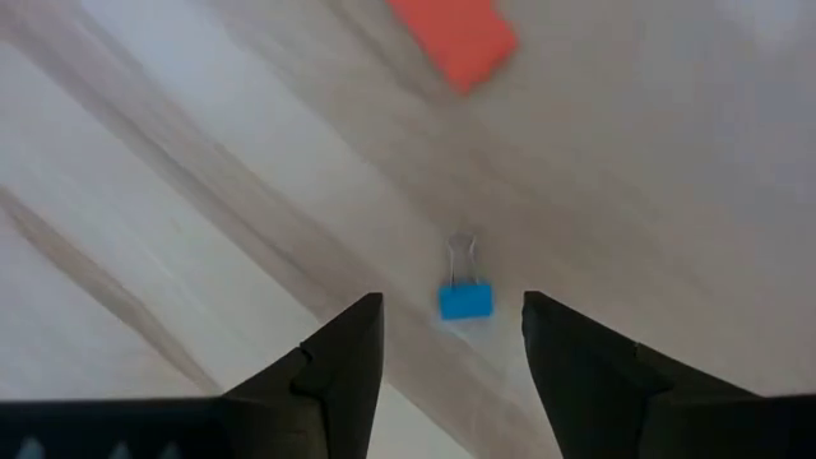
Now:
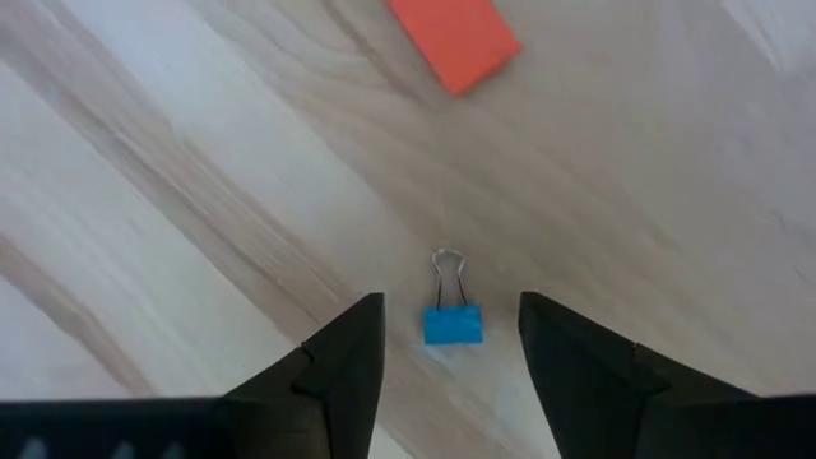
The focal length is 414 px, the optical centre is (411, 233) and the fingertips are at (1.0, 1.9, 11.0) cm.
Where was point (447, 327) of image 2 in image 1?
[461, 304]
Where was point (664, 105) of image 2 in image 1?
[655, 96]
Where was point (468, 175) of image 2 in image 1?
[474, 164]
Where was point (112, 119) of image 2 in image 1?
[142, 119]
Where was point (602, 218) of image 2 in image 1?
[602, 202]
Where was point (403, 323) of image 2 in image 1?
[421, 301]
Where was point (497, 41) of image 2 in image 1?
[496, 36]
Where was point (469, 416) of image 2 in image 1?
[483, 379]
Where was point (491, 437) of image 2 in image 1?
[502, 396]
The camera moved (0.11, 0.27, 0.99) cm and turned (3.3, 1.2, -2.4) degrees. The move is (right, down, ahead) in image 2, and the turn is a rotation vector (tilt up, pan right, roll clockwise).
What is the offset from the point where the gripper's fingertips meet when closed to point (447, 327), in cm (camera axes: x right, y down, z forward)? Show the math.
In image 1: (461, 304)
Lens distortion: small
With the camera's turn undone = (461, 304) rotated by (-3.3, -1.2, 2.4) degrees = (449, 331)
Disparity in y = 331 - 327 = 4 px, too small to triangulate
Estimated depth ≈ 10.8 cm
Right of the camera = (x - centre x) * depth / focal length = (447 - 411) * 10.8 / 414 = 0.9 cm
Down from the camera = (y - centre y) * depth / focal length = (327 - 233) * 10.8 / 414 = 2.5 cm
Offset = (right, down, depth) - fingertips = (0.9, 2.5, 10.8) - (1.0, 1.9, 11.0) = (-0.1, 0.6, -0.2) cm
Between the fingers? yes
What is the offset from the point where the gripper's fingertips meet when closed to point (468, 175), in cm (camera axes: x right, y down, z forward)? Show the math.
In image 1: (474, 164)
Lens distortion: small
With the camera's turn undone = (474, 164) rotated by (-3.3, -1.2, 2.4) degrees = (467, 191)
Disparity in y = 191 - 175 = 16 px
Pixels from centre = 191 - 233 = -42 px
Depth = (focal length * move down - pixels from centre * move ahead) / disparity = (414 * 0.27 - (-42) * 0.99) / 16 = (111.78 - (-41.58)) / 16 = 153.36 / 16 = 9.6 cm
Right of the camera = (x - centre x) * depth / focal length = (468 - 411) * 9.6 / 414 = 1.3 cm
Down from the camera = (y - centre y) * depth / focal length = (175 - 233) * 9.6 / 414 = -1.3 cm
Offset = (right, down, depth) - fingertips = (1.3, -1.3, 9.6) - (1.0, 1.9, 11.0) = (0.3, -3.2, -1.4) cm
Between the fingers? no
